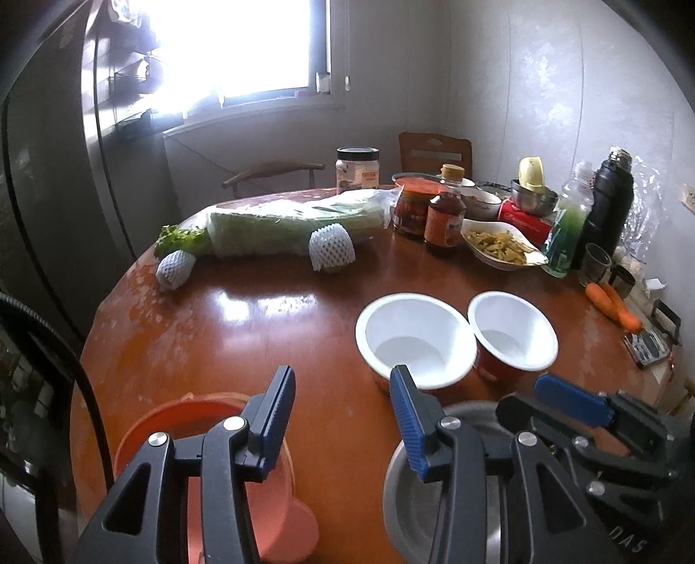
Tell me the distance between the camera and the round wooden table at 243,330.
0.299 metres
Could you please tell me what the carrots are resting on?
The wooden table
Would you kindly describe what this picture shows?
Black grippers with blue tips reach over a glossy reddish-brown table holding bowls, a wrapped leafy vegetable, bottles, jars and carrots, with a bright window behind.
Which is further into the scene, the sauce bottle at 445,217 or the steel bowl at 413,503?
the sauce bottle
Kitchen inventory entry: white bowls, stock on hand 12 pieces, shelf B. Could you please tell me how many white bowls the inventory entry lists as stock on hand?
The entry lists 12 pieces.
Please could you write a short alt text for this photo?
Robot grippers above a wooden table set with bowls, vegetables and bottles.
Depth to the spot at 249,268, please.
0.396 metres
